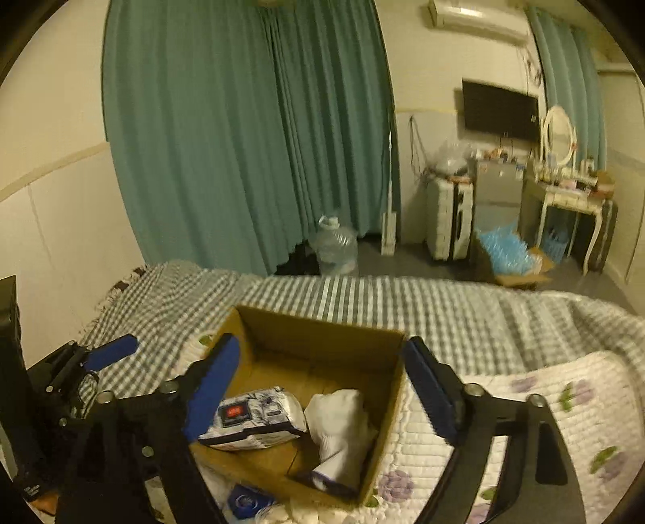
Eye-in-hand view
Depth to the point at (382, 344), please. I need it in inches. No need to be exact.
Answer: Roughly 10 inches from the viewpoint.
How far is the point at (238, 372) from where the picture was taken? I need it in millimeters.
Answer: Around 316 millimeters.
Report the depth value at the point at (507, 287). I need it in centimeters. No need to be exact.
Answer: The point at (507, 287) sits about 109 centimeters away.
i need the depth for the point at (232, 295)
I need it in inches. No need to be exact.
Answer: I'd estimate 21 inches.
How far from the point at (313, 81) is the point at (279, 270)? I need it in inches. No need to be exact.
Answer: That's roughly 63 inches.
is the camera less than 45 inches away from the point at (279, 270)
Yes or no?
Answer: no
